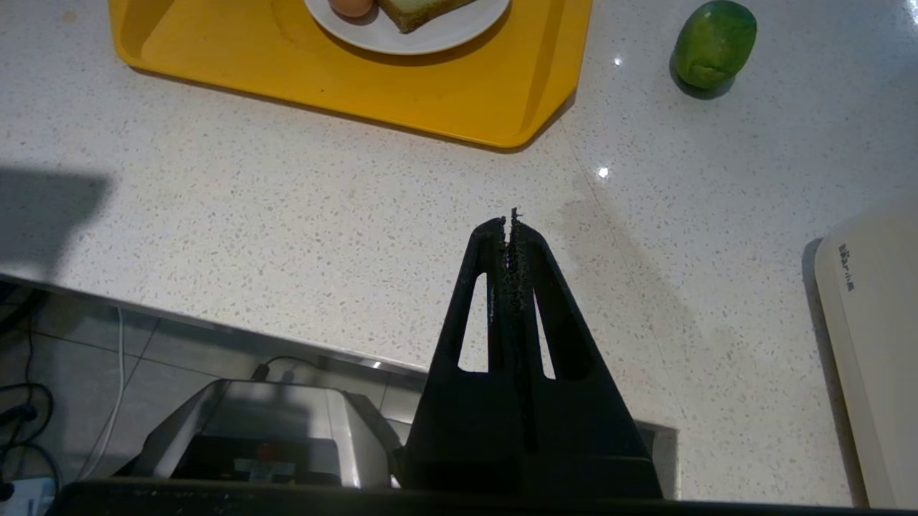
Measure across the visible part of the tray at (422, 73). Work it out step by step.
Actual span ≈ 36.3 cm
Opposite edges: (158, 73), (578, 73)
Span in pixels = 578 - 158 = 420 px
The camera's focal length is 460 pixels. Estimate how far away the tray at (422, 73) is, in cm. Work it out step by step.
Distance from the camera = focal length × actual span / span in pixels = 460 × 36.3 / 420 = 39.8 cm
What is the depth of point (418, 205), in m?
0.367
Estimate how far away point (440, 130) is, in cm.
38.3
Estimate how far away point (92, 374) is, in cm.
108.9
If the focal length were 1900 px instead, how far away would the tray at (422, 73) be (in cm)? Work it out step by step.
Distance from the camera = focal length × actual span / span in pixels = 1900 × 36.3 / 420 = 164.2 cm
